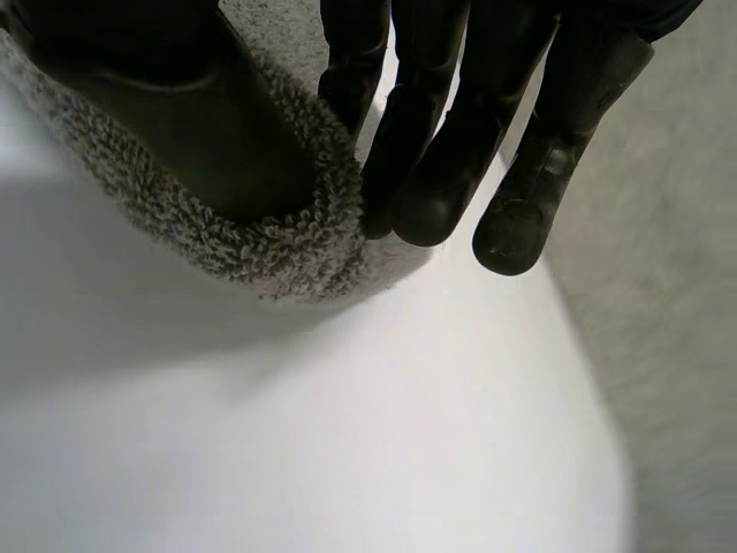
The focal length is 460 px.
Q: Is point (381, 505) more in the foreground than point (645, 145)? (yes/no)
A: Yes.
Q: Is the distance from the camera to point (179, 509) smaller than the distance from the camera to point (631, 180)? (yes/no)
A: Yes.
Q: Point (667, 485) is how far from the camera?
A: 59.7 cm.
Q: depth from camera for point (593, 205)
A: 59.1 cm.
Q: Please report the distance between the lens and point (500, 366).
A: 43.3 cm.
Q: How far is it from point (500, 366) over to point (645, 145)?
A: 34.5 cm.
